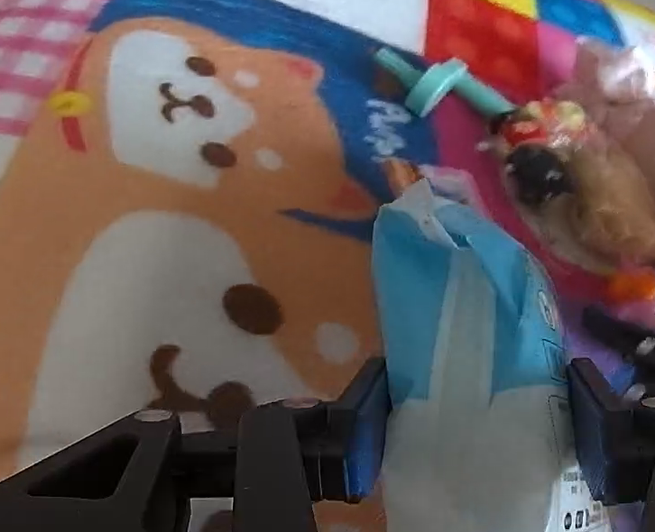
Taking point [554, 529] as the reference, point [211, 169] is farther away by 164mm.
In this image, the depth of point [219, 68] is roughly 327mm.
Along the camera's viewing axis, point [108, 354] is 204mm out.
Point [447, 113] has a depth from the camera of 390mm.
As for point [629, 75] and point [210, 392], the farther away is point [629, 75].
